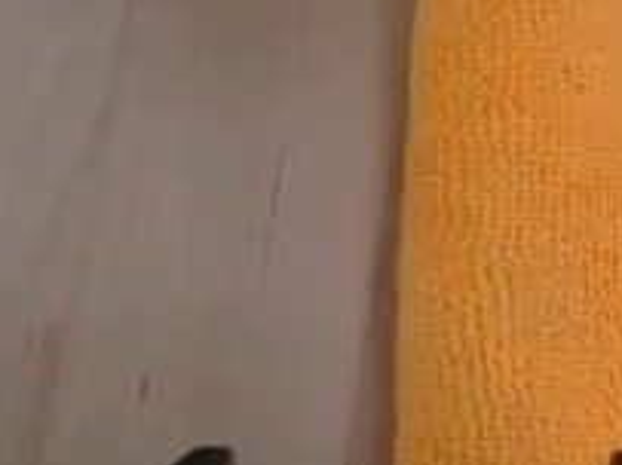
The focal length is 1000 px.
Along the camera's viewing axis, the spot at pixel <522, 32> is 16.8 cm out.
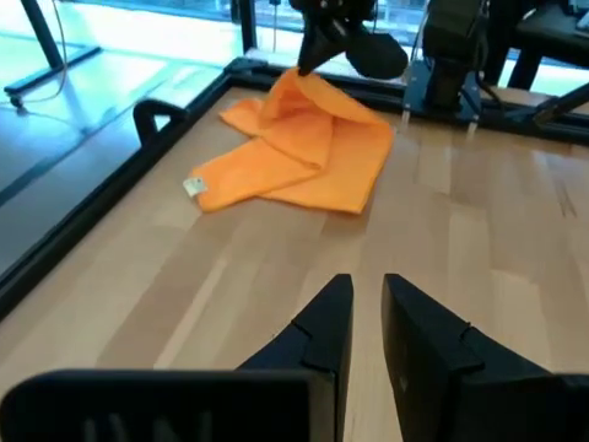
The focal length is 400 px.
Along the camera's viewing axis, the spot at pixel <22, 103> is 241.3 cm out.
